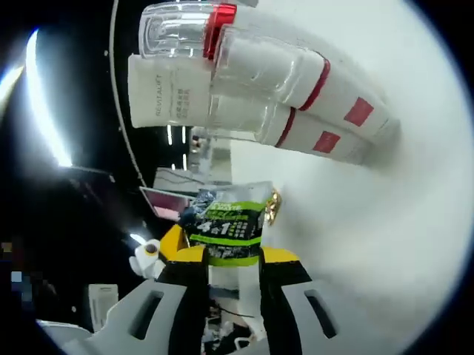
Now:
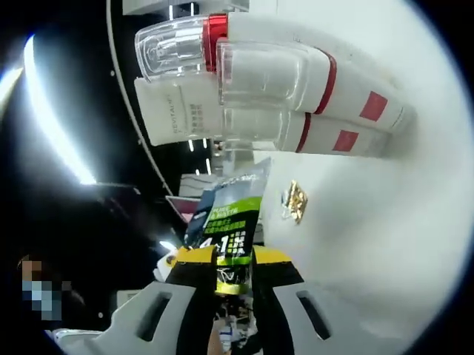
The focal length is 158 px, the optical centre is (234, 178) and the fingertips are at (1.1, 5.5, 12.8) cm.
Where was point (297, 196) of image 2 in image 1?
[271, 197]
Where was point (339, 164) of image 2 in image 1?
[318, 166]
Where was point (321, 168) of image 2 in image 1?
[299, 169]
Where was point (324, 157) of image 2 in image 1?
[303, 158]
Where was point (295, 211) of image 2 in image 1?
[268, 212]
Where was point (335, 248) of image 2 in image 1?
[309, 252]
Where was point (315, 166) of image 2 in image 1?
[294, 166]
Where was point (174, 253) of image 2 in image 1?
[144, 247]
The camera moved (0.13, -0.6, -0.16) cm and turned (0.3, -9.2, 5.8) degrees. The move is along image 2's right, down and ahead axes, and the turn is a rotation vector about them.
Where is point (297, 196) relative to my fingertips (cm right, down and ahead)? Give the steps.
In image 1: (271, 197)
Lens distortion: small
With the camera's turn undone = (271, 197) rotated by (-0.3, 9.2, -5.8) degrees = (301, 194)
Shift in x = 301 - 297 = 4 px, too small to triangulate
Estimated depth ~ 26.0 cm
Right of the camera ~ 11.1 cm
Down from the camera ~ 3.1 cm
Offset = (right, down, depth) - fingertips = (11.1, 3.1, 26.0) - (1.1, 5.5, 12.8) = (10.0, -2.4, 13.2) cm
Between the fingers? no
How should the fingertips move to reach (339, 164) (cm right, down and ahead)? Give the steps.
In image 1: (318, 166)
Lens distortion: too large to triangulate
Estimated depth ~ 14.4 cm
Right of the camera ~ 11.5 cm
Down from the camera ~ -1.5 cm
Offset = (right, down, depth) - fingertips = (11.5, -1.5, 14.4) - (1.1, 5.5, 12.8) = (10.4, -7.0, 1.6) cm
Between the fingers? no
